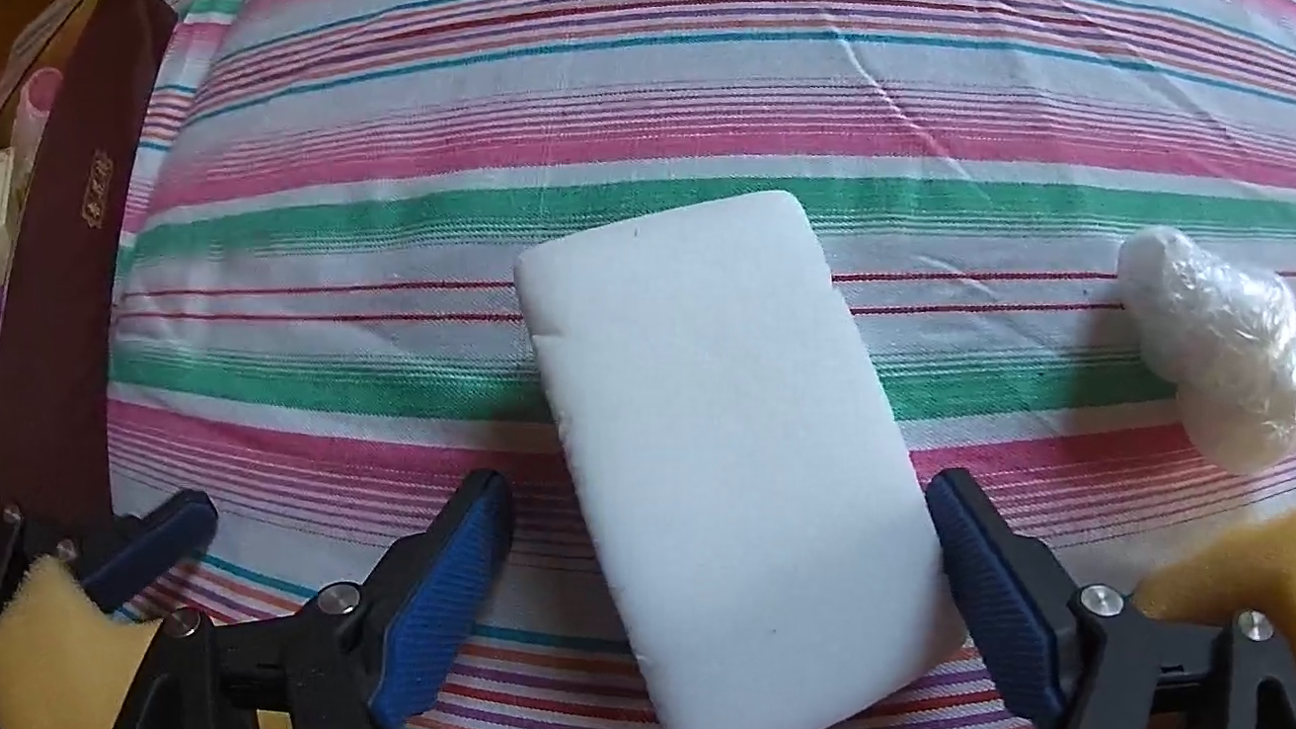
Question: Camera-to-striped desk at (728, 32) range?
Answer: Approx. 6.0 inches

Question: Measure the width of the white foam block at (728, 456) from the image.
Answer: Approx. 2.1 inches

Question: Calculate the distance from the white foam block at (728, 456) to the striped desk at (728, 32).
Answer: Approx. 4.5 inches

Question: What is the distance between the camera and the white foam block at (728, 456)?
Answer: Approx. 3.7 inches

